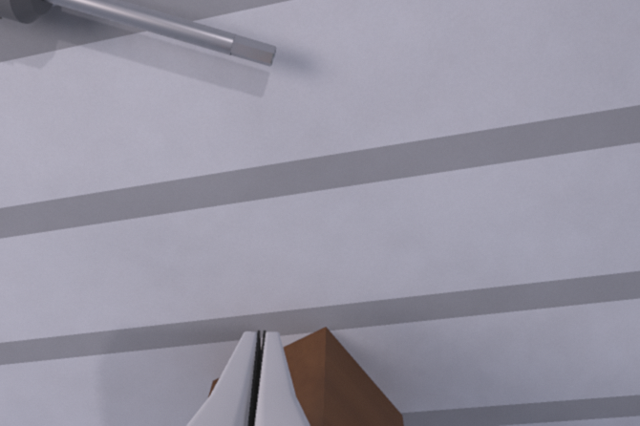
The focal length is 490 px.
<question>How far does the hand have to reach forward to get level with the point at (339, 19)?</question>
<answer>Roughly 1.4 inches.</answer>
<question>In end-effector terms, how much left/right and up/down until the tool tip points at the point at (339, 19)?</question>
<answer>Right: 0.7 inches, up: 2.8 inches.</answer>
<question>How far must I translate sideways so my jaws align with the point at (491, 266)?</question>
<answer>Right: 2.7 inches.</answer>
<question>Which way is the point at (607, 30), left or right of the gripper jaws?</question>
<answer>Right.</answer>
<question>What's the distance to the point at (491, 266) from the camera position?</question>
<answer>Roughly 5.9 inches.</answer>
